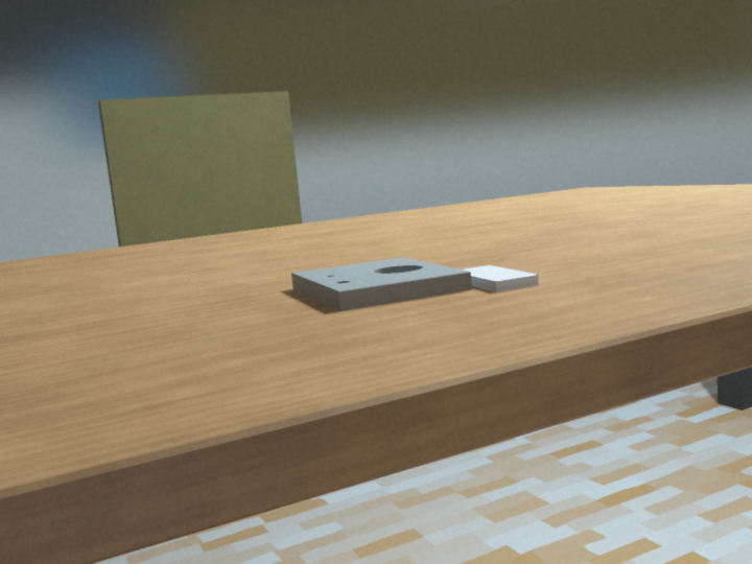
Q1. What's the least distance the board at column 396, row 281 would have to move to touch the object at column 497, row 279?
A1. 7 millimetres

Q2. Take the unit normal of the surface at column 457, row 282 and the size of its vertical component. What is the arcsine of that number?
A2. 0 degrees

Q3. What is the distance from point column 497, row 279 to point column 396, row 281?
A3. 61 millimetres

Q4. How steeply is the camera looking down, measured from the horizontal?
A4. 9 degrees

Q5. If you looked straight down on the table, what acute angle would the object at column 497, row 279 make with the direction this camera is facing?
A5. 20 degrees

